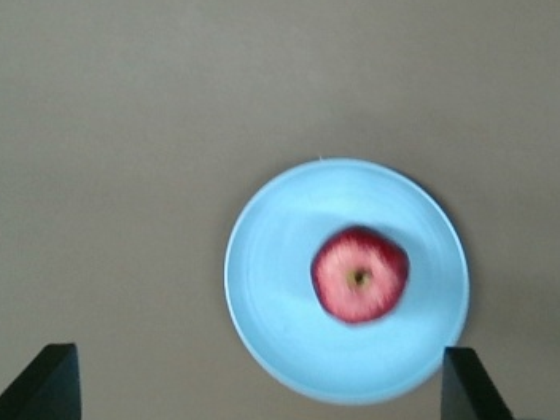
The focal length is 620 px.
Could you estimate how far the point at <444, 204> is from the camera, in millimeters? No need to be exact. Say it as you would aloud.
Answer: five hundred five millimetres
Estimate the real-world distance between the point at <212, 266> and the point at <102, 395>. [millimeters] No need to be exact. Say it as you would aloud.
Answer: one hundred sixty-six millimetres
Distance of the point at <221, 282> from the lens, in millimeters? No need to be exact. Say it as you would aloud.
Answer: five hundred fifty-five millimetres
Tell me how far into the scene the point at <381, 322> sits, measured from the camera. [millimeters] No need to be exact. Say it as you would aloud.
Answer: five hundred twenty-four millimetres
